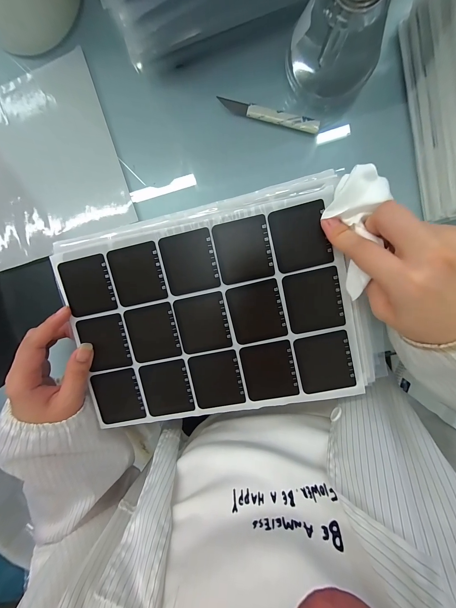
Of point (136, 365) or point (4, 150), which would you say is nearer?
point (136, 365)

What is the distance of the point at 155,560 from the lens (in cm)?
18.1

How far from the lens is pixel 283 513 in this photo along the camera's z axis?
204 millimetres

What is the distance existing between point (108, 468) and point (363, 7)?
0.483 metres

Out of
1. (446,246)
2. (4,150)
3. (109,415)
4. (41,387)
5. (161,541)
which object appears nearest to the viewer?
(446,246)

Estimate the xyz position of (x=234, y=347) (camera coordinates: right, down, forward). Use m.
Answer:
(0.007, 0.042, 0.227)

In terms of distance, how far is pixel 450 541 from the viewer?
158 millimetres

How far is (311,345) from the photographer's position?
0.222 metres

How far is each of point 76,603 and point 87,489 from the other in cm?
8.7

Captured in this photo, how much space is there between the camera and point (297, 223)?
0.208 m

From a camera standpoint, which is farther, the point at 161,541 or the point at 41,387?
the point at 41,387

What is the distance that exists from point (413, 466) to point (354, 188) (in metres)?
0.237

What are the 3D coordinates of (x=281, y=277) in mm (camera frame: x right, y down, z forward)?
(49, -25, 215)

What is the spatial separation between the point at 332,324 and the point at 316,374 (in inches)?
1.97

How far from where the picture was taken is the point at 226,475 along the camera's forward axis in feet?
0.774

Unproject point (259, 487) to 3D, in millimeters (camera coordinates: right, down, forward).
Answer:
(30, 176, 223)

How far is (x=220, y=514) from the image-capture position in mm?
208

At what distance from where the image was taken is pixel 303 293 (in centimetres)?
21.6

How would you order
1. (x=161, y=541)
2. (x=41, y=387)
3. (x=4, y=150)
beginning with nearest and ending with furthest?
1. (x=161, y=541)
2. (x=41, y=387)
3. (x=4, y=150)

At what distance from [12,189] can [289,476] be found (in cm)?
44.4

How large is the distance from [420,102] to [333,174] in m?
0.122

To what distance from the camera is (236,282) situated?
0.220 metres
